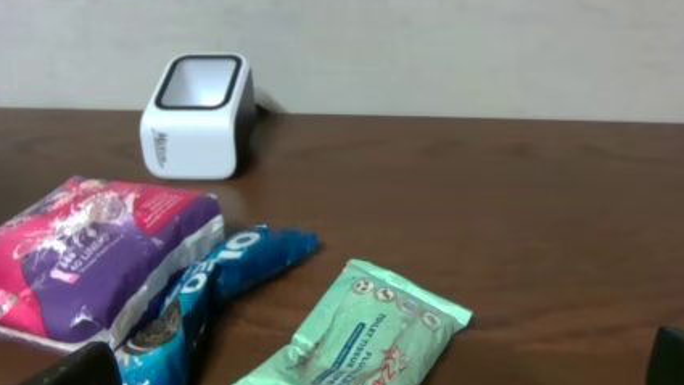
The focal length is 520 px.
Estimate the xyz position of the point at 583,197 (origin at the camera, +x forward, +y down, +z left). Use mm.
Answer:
(445, 4, -212)

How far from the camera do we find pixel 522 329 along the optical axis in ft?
1.05

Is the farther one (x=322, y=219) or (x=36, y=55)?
(x=36, y=55)

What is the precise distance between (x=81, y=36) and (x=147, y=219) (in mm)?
391

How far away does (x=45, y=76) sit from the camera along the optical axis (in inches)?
26.02

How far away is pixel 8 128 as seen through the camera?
2.067 ft

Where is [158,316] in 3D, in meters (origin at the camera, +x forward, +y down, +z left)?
(0.314, 0.073, 0.108)

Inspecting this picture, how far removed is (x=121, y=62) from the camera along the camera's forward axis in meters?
0.63

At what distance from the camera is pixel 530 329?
319mm

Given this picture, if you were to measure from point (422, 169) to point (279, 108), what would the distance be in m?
0.22

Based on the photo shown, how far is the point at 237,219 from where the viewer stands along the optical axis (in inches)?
17.42

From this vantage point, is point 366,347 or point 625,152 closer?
point 366,347

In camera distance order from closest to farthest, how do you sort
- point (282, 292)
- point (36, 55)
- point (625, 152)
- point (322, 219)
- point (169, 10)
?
point (282, 292), point (322, 219), point (625, 152), point (169, 10), point (36, 55)

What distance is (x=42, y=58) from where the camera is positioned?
0.65 m

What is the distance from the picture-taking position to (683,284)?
345mm

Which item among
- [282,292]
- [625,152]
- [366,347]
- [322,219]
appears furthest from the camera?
[625,152]

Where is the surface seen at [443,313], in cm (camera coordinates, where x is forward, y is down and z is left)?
(31.2, 7.3, -6.2)

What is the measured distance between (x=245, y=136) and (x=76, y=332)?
276 millimetres

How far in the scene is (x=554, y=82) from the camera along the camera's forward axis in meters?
0.56

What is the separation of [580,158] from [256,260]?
0.34 metres

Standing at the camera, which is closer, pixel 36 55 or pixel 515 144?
pixel 515 144

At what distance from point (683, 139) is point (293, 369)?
0.49 meters

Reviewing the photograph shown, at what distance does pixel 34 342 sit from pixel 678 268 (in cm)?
41.6
